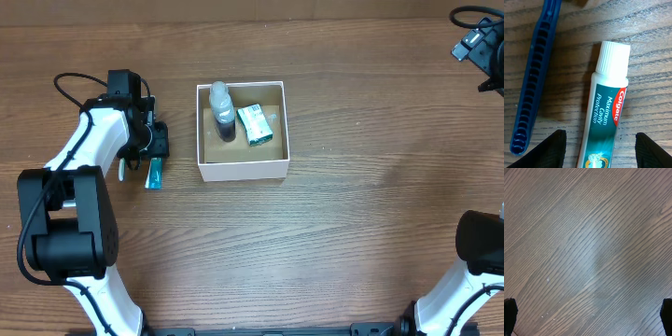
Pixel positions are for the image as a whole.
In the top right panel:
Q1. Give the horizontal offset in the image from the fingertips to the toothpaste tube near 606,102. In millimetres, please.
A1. Right: 5mm.

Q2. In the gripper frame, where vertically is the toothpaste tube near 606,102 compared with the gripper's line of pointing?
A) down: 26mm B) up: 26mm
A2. B)

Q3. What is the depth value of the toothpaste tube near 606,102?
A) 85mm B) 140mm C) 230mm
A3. A)

